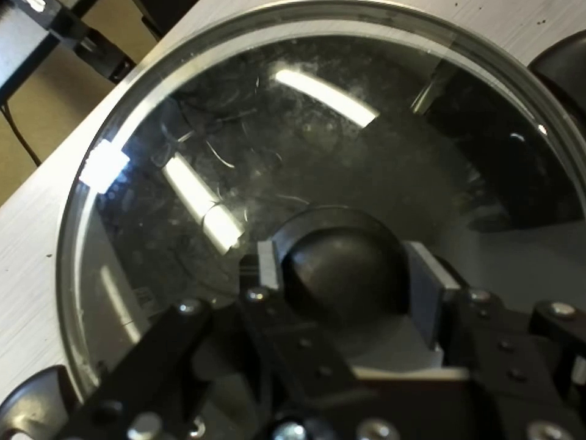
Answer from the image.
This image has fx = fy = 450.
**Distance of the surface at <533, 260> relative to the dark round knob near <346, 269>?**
about 9.6 cm

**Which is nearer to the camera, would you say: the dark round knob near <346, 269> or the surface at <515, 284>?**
the dark round knob near <346, 269>

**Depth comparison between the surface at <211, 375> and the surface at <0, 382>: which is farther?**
the surface at <0, 382>

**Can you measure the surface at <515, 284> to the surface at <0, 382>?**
about 35.0 cm

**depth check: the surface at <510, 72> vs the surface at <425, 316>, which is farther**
the surface at <510, 72>

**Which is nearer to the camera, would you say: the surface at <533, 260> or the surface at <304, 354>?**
the surface at <304, 354>

